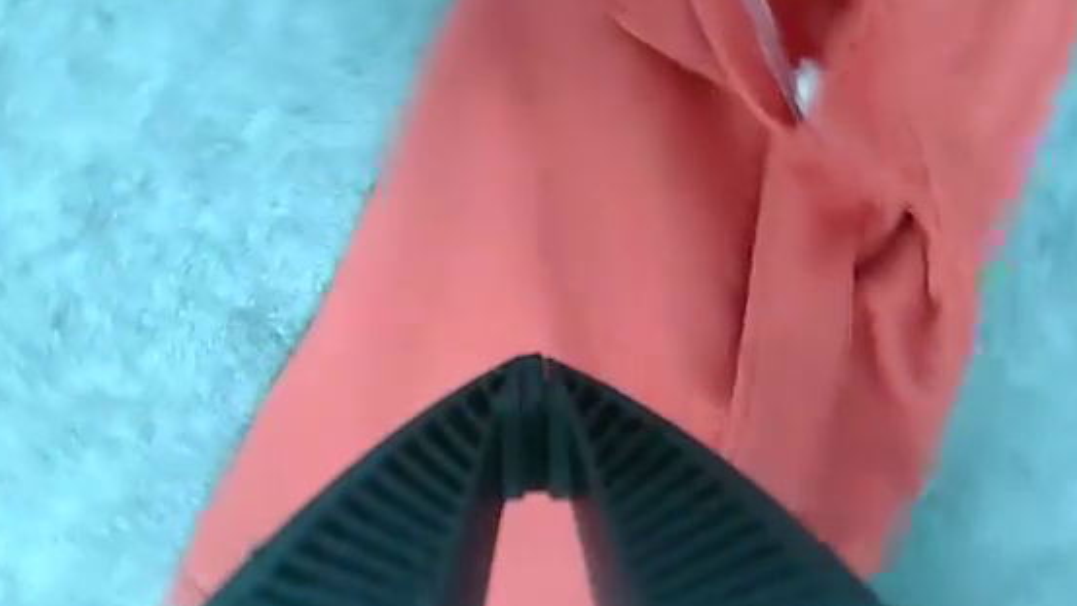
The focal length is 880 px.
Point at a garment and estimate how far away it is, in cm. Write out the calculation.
Position in the image: (620, 191)
Opposite edges: (422, 77), (968, 344)
Span in the image = √((968 − 422)² + (344 − 77)²) = 608 px
True span ≈ 13.9 cm
Distance from the camera = focal length × true span / span in the image = 880 × 13.9 / 608 = 20.1 cm
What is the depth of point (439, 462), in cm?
10.4
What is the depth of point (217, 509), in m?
0.226
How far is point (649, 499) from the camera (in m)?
0.098
